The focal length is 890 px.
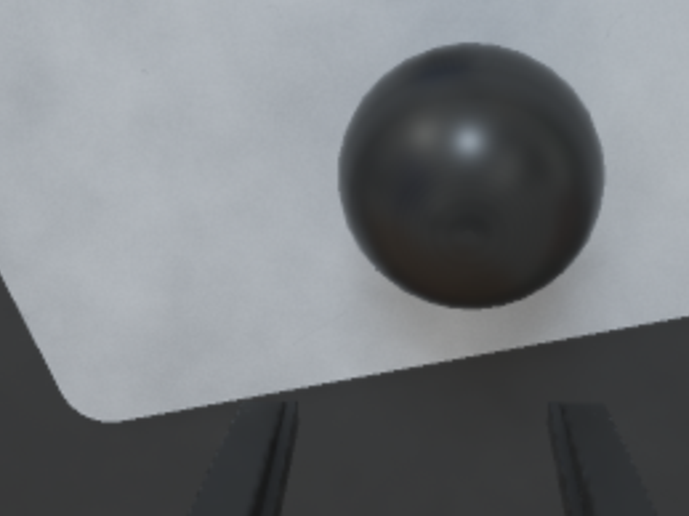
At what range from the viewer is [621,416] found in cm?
24.8

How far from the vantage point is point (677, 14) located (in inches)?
7.59

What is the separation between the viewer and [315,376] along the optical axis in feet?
0.836

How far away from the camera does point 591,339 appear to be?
9.36 inches

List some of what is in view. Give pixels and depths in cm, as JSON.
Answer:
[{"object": "ball", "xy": [472, 176], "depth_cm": 16.0}]

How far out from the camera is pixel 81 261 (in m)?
0.247

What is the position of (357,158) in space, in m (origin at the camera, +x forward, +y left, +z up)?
(0.174, -0.003, 0.020)

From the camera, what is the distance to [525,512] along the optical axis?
0.270 metres

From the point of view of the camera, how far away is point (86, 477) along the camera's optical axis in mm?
285

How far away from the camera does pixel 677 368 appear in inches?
9.39

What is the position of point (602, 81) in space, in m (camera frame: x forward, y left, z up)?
(0.203, -0.061, 0.042)
